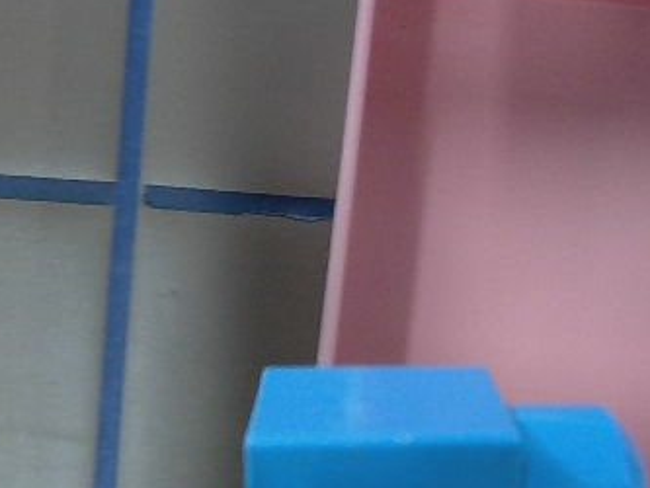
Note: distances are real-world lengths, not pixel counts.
What's the distance between pixel <285, 446> and pixel <604, 203>?
=> Best guess: 278 millimetres.
Please tell me the depth of pixel <280, 449> as seen from the camera.
=> Approximately 119 millimetres.
For pixel <285, 446> and pixel <139, 461>, whose distance to the camera is larger?
=> Pixel <139, 461> is further.
Measure the straight-line distance from pixel <442, 483> to pixel <598, 2>.
=> That's roughly 287 millimetres.
Who's closer to the camera, pixel <442, 483> or pixel <604, 203>?
=> It looks like pixel <442, 483> is nearer.
Camera distance of pixel <598, 2>?
=> Looks like 358 millimetres.
What's the depth of pixel <381, 262> in this frame?
=> Roughly 364 millimetres from the viewpoint.
